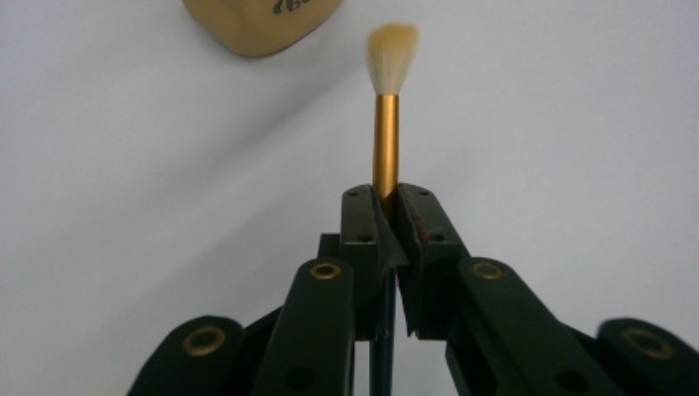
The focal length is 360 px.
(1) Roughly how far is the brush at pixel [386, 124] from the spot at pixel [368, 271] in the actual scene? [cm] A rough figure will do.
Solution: 5
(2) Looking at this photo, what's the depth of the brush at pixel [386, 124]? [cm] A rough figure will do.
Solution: 11
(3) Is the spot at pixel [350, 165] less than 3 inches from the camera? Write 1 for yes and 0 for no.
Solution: 0
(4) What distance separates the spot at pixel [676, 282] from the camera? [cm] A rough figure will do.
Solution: 18
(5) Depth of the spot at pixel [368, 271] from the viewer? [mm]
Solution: 78
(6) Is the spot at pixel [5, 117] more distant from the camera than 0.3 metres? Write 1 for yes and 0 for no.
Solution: 0
